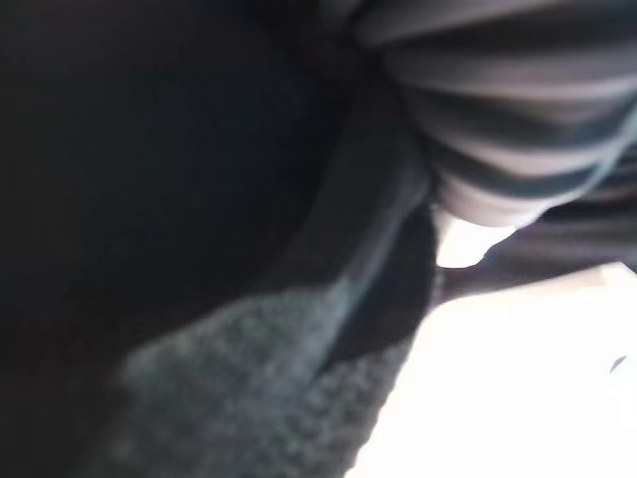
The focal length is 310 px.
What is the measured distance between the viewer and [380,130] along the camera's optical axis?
0.09m

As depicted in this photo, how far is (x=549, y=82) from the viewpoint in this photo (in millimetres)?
62

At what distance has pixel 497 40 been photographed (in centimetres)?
6.1

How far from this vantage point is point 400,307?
71mm

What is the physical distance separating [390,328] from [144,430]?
79 millimetres

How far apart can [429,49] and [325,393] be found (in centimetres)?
7.8

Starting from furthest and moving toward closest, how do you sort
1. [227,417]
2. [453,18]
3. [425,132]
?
[227,417] > [425,132] > [453,18]

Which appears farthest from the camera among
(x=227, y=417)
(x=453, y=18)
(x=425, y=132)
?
(x=227, y=417)

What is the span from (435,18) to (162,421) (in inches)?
5.28

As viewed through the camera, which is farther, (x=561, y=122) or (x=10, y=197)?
(x=10, y=197)

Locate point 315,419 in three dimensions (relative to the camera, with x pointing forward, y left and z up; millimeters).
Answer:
(66, 2, -34)

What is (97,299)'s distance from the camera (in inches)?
3.66

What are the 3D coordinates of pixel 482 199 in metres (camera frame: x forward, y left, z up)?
(0.087, -0.044, 0.016)

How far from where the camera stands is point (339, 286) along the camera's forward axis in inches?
3.50

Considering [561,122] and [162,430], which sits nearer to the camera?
[561,122]

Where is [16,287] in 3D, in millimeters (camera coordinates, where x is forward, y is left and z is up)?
(88, 87, -8)

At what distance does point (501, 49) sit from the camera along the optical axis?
6.1 cm

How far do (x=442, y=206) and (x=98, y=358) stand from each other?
0.11 meters

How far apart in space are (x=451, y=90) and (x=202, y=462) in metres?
0.13

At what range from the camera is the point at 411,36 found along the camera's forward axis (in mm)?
70

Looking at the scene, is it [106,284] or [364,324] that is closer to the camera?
[364,324]

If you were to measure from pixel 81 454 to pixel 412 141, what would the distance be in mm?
115

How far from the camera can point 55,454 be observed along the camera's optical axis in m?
0.07
